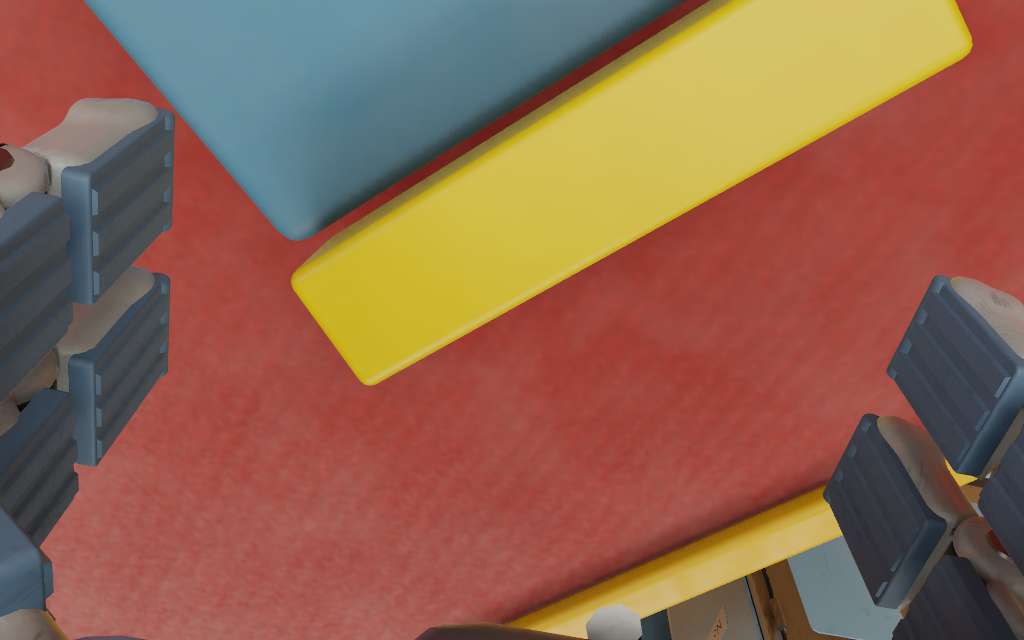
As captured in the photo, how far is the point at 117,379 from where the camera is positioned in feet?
0.436

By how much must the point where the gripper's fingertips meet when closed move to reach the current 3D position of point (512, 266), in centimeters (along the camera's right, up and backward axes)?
(-0.4, 1.5, -8.8)

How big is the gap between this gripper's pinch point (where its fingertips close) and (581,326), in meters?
0.233

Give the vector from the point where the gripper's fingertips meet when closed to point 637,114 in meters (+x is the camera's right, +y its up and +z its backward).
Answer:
(0.027, 0.051, -0.070)

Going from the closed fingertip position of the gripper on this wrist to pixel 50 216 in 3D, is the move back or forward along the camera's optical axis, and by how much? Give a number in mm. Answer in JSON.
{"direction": "back", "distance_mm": 49}

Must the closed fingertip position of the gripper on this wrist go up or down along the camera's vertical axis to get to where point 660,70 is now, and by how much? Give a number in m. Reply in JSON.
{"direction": "up", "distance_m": 0.060}

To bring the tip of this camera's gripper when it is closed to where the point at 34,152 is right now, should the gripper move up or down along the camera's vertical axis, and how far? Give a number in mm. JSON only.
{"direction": "up", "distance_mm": 21}

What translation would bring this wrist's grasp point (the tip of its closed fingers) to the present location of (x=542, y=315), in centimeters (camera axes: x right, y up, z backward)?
(0.9, 0.2, -23.0)

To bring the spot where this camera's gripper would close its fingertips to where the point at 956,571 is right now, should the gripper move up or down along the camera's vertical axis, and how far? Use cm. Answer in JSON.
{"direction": "down", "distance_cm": 3.5}

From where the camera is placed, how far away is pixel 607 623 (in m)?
0.037

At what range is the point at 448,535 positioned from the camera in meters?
0.443

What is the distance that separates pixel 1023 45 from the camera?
0.320 metres

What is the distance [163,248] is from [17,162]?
0.275m

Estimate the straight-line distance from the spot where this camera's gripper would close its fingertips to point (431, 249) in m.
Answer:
0.094

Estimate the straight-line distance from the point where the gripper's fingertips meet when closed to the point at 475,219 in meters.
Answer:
0.089

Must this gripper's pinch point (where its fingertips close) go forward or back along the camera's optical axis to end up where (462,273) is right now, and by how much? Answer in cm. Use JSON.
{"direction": "forward", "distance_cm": 9.0}

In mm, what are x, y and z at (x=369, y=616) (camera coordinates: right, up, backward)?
(-75, -157, -473)

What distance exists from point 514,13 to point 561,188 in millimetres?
52

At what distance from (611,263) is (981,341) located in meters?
0.241

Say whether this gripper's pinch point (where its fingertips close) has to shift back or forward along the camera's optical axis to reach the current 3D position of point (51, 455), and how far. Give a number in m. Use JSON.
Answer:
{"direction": "back", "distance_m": 0.036}
